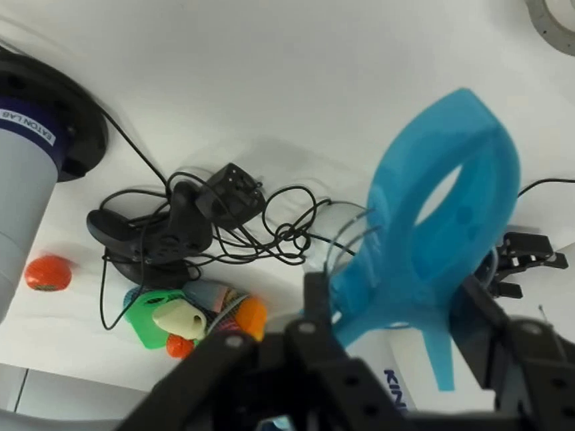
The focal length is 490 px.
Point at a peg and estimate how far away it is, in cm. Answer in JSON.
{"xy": [420, 256], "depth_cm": 15.4}
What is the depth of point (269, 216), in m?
0.657
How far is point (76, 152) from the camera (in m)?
0.525
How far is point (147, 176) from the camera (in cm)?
58.8
